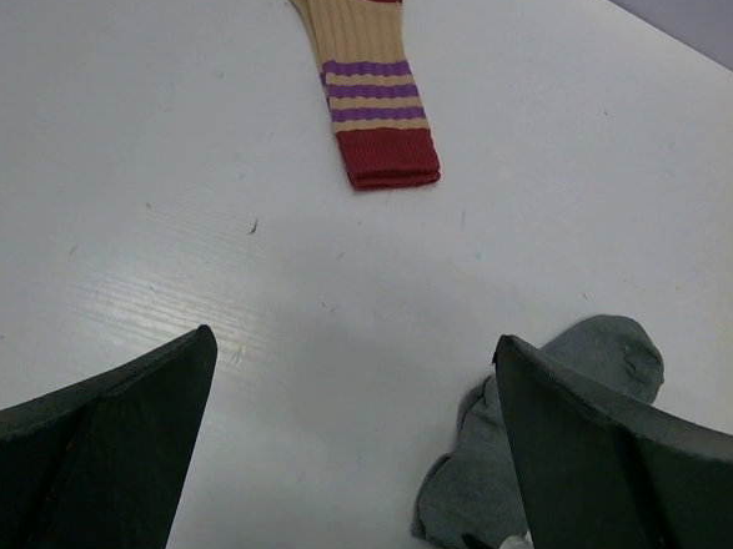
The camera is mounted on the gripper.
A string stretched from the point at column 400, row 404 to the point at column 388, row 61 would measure 27.1 centimeters.
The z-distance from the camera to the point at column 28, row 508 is 7.0 centimeters.
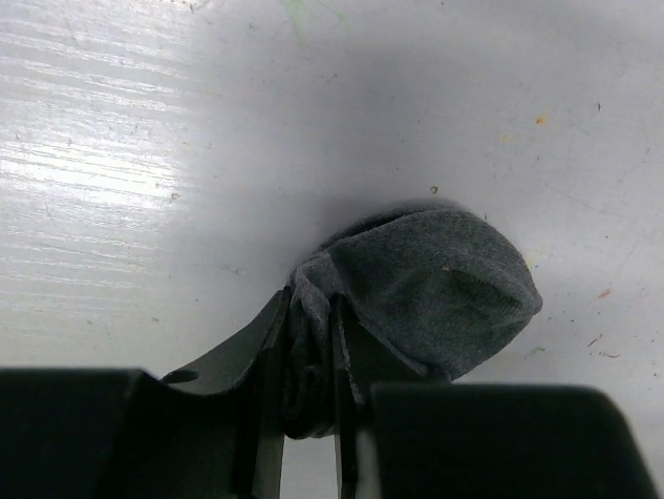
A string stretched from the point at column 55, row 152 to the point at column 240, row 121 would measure 5.5 centimeters.
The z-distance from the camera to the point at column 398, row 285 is 14.4 centimeters.
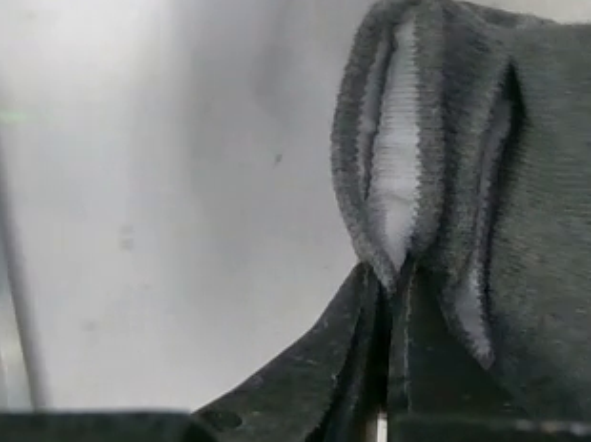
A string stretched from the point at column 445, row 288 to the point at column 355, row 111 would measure 3.7 centimeters.
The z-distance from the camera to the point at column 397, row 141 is 13.5 centimeters.
